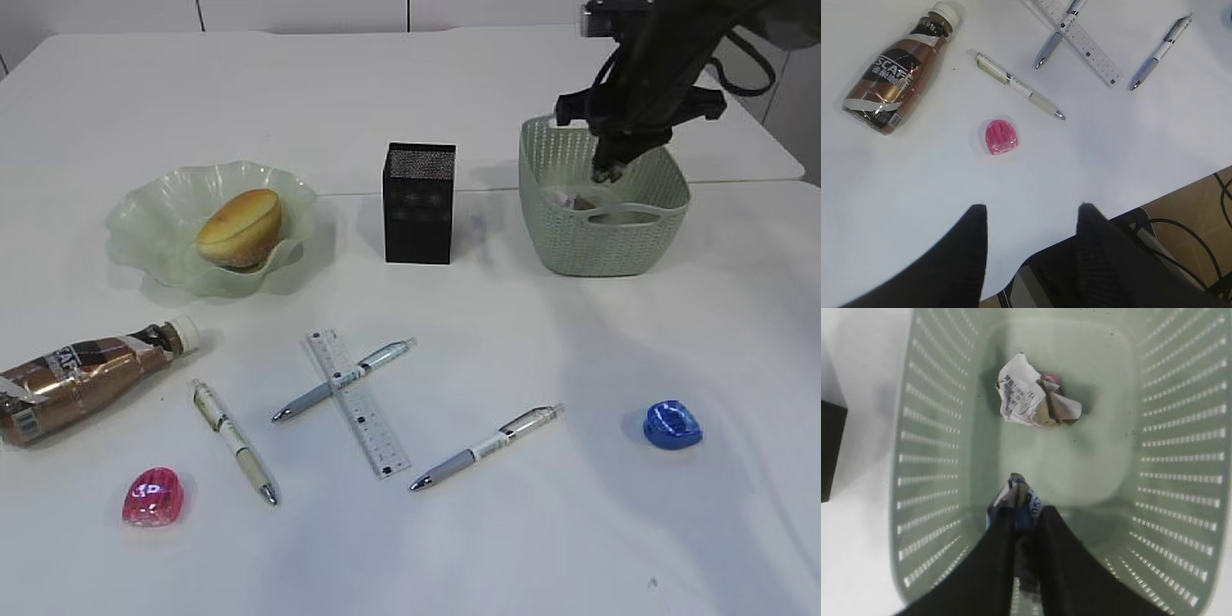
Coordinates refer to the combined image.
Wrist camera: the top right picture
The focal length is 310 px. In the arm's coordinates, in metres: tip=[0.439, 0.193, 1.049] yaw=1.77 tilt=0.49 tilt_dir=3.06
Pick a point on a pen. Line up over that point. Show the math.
Pen: at (1017, 85)
Spot straight below the gripper: (996, 191)
Gap right in the image ~ 0.023 m
Gap up in the image ~ 0.134 m
Image right, in the arm's axes = (cos(yaw), sin(yaw)) = (cos(1.77), sin(1.77)) = (-0.198, 0.980)
Image up, in the arm's axes = (-sin(yaw), cos(yaw)) = (-0.980, -0.198)
Move = gap right * image right + gap up * image up = 0.023 * (-0.198, 0.980) + 0.134 * (-0.980, -0.198) = (-0.136, -0.004) m
New position = tip + move = (0.439, 0.193) + (-0.136, -0.004) = (0.303, 0.189) m
Length of the move = sqrt((-0.136)**2 + (-0.004)**2) = 0.136 m
Lined up before moving (within 0.02 m)? 0.136 >= 0.02, so no
